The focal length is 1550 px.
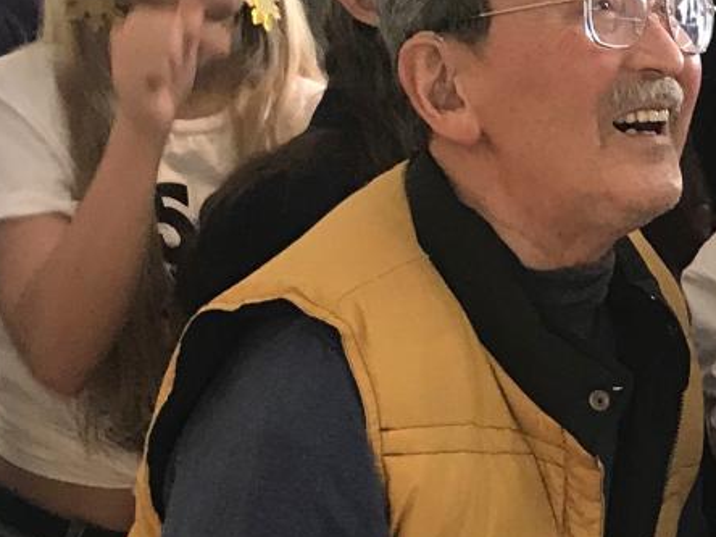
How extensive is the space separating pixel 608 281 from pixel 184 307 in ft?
1.52

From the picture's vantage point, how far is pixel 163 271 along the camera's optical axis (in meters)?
1.72

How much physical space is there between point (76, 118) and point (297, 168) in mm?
370

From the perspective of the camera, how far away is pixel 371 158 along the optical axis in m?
1.54

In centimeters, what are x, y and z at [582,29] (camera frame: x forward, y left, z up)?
(121, -17, 19)

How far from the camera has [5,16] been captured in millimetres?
2727

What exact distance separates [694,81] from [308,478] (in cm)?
46

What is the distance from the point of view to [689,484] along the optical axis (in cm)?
135

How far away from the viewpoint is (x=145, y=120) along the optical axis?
1.62m

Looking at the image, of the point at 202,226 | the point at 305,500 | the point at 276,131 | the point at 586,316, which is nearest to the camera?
the point at 305,500

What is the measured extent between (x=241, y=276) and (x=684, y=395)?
43cm

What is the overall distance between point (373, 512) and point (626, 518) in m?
0.25

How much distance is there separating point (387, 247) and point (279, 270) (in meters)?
0.08

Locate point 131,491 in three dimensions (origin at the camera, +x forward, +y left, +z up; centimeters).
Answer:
(177, 25, -25)

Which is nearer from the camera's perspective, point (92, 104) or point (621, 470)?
point (621, 470)

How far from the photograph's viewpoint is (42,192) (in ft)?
5.71

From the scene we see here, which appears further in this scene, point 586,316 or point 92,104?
point 92,104

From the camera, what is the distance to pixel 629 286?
52.4 inches

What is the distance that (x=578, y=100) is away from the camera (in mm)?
1203

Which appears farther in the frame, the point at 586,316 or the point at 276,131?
the point at 276,131

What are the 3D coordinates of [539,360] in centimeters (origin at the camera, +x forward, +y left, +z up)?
(117, -14, -7)

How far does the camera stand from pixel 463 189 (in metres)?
1.26

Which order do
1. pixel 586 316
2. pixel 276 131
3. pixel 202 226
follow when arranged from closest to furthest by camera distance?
pixel 586 316 < pixel 202 226 < pixel 276 131
